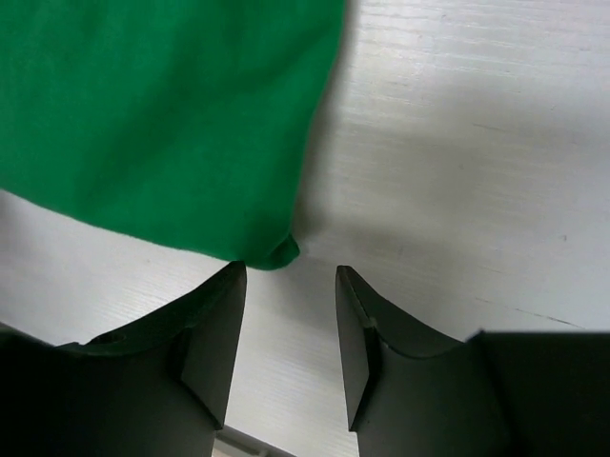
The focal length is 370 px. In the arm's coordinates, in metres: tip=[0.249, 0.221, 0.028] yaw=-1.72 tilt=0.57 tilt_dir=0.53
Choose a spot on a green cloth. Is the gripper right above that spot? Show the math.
Green cloth: pixel (155, 116)
Going straight down, the gripper lands at: (304, 257)
Gap right in the image ≈ -0.050 m
Gap up in the image ≈ 0.059 m
Image right, in the arm's axes = (cos(yaw), sin(yaw)) = (cos(-1.72), sin(-1.72)) = (-0.149, -0.989)
Image up, in the arm's axes = (-sin(yaw), cos(yaw)) = (0.989, -0.149)
Move = gap right · image right + gap up · image up = -0.050 · (-0.149, -0.989) + 0.059 · (0.989, -0.149) = (0.066, 0.041) m
New position = tip + move = (0.249, 0.221) + (0.066, 0.041) = (0.315, 0.262) m
Distance to move = √(0.066² + 0.041²) = 0.078 m
Lined up (within 0.02 m)? 0.078 ≥ 0.02, so no
